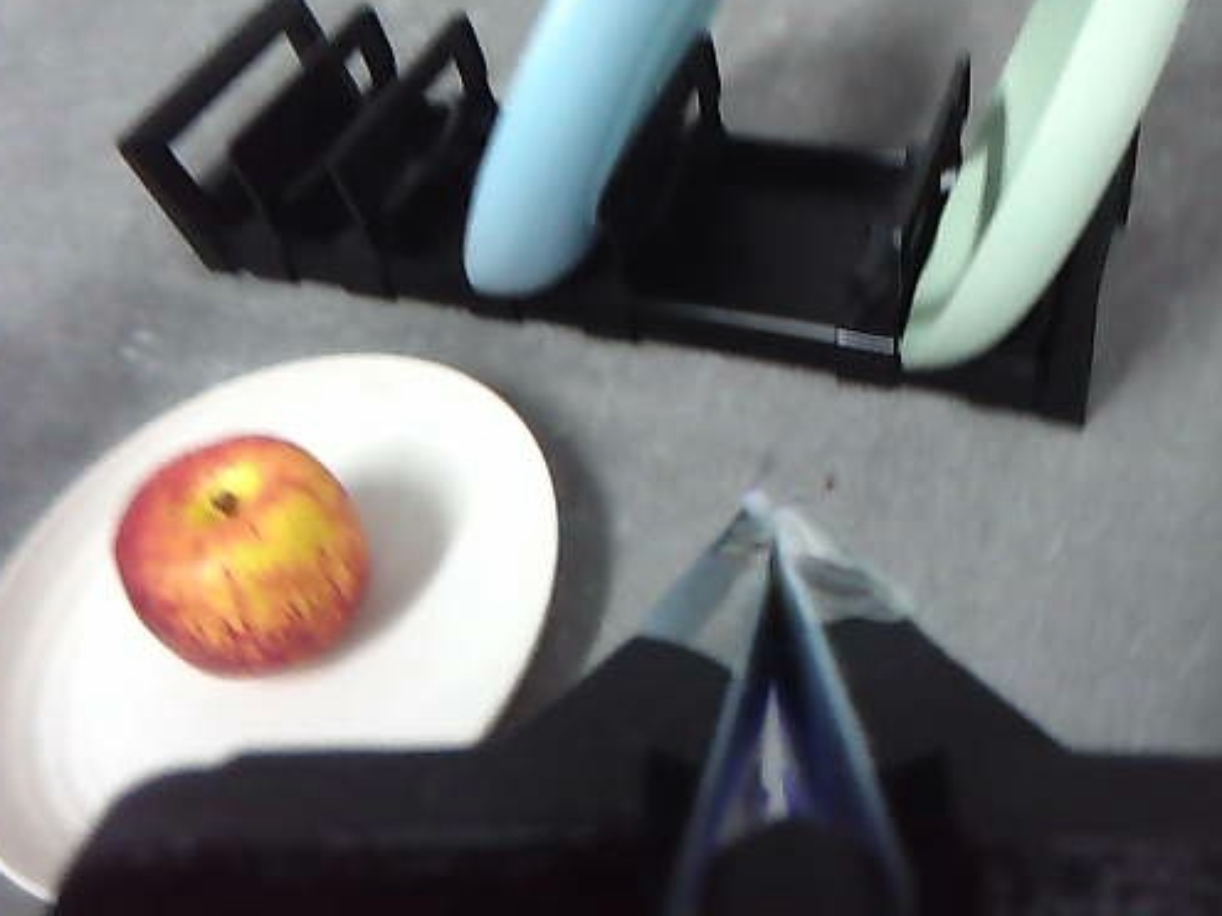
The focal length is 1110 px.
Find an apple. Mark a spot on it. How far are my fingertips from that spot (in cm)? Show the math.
Where the fingertips would meet: at (774, 534), depth ≈ 13.4 cm
Apple: at (240, 551), depth ≈ 33.2 cm
Forward = object depth − fingertip depth = 33.2 − 13.4 = 19.8 cm
Right of the fingertips ≈ -15.8 cm
Down from the fingertips ≈ 4.3 cm
Distance = √(forward² + right² + down²) = √(19.8² + (-15.8)² + 4.3²) = 25.7 cm
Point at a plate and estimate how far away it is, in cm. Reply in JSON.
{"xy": [460, 472], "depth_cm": 41.7}
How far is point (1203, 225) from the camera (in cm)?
45.3
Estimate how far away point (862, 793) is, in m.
0.078
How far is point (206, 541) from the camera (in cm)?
33.4
